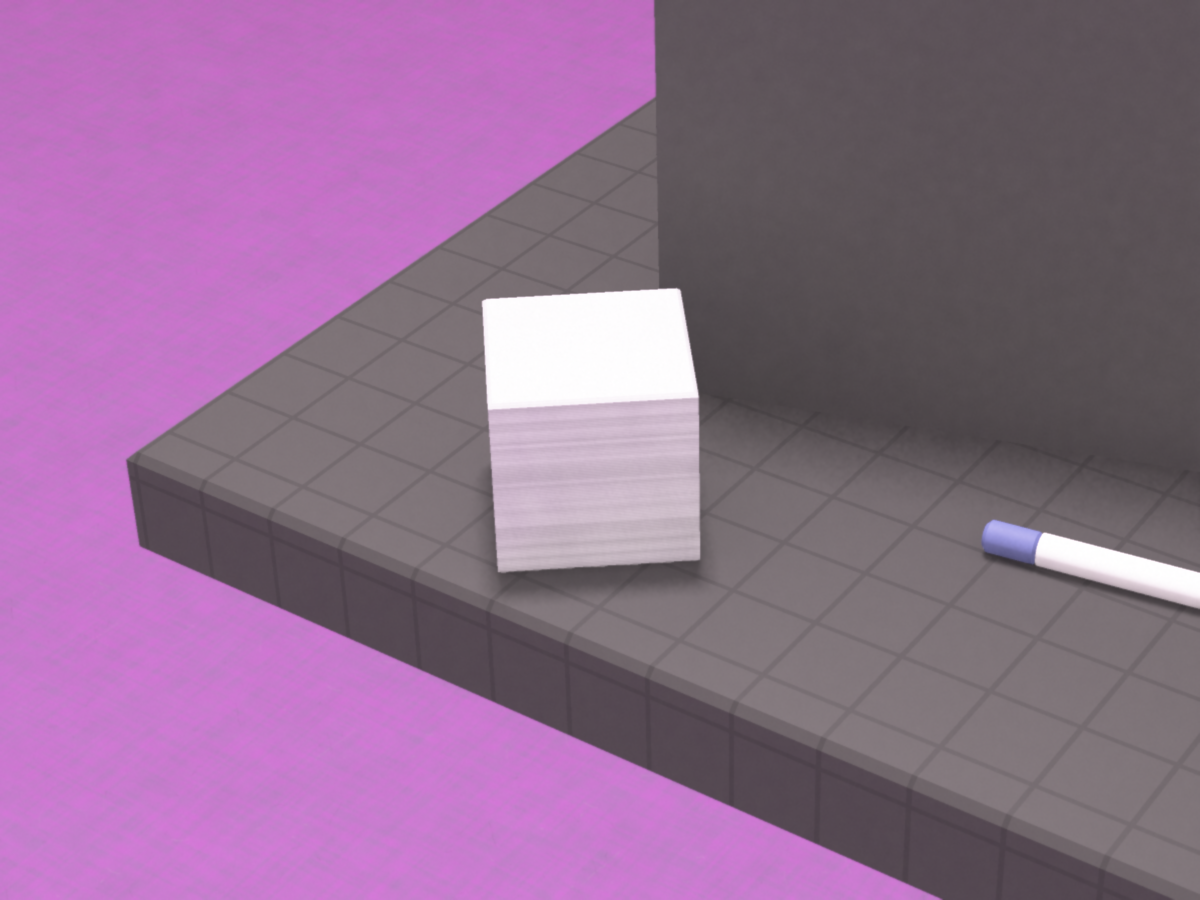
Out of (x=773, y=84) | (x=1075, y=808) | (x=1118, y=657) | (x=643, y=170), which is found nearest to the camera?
(x=1075, y=808)

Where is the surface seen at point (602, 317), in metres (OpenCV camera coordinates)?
(0.001, -0.030, 0.598)

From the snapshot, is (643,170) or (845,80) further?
(643,170)

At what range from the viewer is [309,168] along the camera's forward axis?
230.4 centimetres

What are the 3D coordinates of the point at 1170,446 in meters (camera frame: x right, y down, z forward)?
(0.133, -0.001, 0.619)

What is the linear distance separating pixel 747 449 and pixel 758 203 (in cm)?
5.9

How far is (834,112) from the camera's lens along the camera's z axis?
0.599 m

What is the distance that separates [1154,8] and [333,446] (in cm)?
21.8

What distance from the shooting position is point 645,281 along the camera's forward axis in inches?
27.53

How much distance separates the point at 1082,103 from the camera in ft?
1.897

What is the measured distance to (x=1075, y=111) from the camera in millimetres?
580

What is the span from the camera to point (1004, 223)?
1.971 feet

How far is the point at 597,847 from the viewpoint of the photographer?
158.3cm

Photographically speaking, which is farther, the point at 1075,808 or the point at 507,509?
the point at 507,509

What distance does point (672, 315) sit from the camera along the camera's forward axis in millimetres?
597

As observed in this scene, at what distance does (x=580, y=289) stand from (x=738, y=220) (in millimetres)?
84

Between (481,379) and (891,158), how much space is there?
0.123 m
